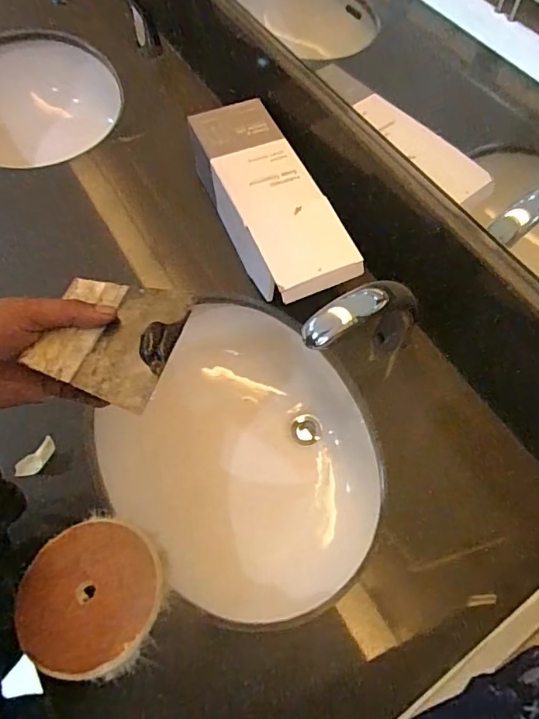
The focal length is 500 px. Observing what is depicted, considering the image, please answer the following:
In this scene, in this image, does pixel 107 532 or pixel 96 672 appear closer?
pixel 96 672

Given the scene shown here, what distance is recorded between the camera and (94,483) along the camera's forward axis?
655mm

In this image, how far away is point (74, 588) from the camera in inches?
20.72

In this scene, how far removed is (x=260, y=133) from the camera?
28.76 inches

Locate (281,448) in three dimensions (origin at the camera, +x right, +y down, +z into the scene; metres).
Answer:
(0.021, 0.142, 0.836)

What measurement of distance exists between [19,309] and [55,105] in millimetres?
1006

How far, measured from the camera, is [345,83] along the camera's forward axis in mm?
833

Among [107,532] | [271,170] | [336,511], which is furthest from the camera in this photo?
[336,511]

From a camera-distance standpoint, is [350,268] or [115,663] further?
[350,268]

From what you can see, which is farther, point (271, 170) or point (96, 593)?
point (271, 170)

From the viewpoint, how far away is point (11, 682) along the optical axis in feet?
2.686

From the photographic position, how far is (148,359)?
373mm

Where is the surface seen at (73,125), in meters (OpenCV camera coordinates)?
(-0.459, -0.553, 1.156)

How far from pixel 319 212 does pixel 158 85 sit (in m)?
0.663

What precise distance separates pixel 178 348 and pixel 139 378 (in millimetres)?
435

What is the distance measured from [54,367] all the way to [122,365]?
4.6cm

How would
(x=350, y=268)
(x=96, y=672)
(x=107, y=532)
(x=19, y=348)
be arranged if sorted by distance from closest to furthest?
1. (x=19, y=348)
2. (x=96, y=672)
3. (x=107, y=532)
4. (x=350, y=268)

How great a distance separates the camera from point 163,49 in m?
0.994

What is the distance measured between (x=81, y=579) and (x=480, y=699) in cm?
37.3

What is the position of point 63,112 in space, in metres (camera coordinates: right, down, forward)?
(-0.476, -0.578, 1.143)

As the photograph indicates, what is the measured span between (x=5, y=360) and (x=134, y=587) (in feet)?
0.922

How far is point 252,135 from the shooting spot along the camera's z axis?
72.8 cm

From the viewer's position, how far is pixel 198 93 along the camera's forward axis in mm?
1065
